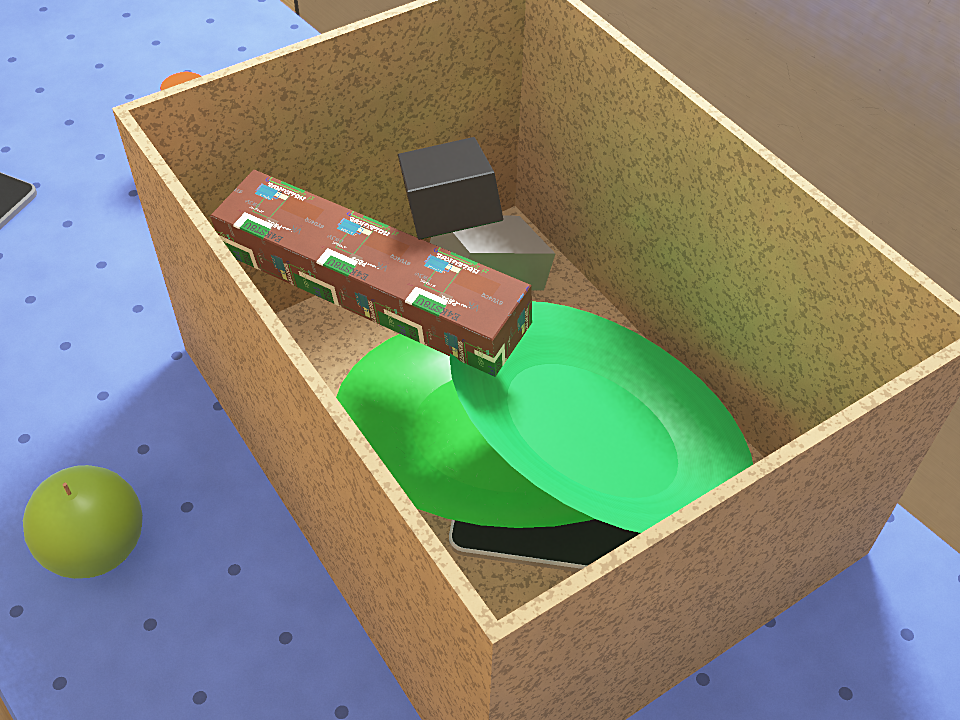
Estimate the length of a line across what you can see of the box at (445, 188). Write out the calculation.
True size ≈ 5.2 cm
Edges: (407, 197), (495, 177)
Size in the image = √((495 − 407)² + (197 − 177)²) = 90 px
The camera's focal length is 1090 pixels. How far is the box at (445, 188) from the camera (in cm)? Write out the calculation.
Distance = focal length × true size ÷ size in the image = 1090 × 5.2 ÷ 90 = 63.0 cm
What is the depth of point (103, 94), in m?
1.00
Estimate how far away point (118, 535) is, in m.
0.66
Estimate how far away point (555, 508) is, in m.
0.65
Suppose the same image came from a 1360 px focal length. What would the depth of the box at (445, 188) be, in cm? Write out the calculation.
Distance = focal length × true size ÷ size in the image = 1360 × 5.2 ÷ 90 = 78.6 cm
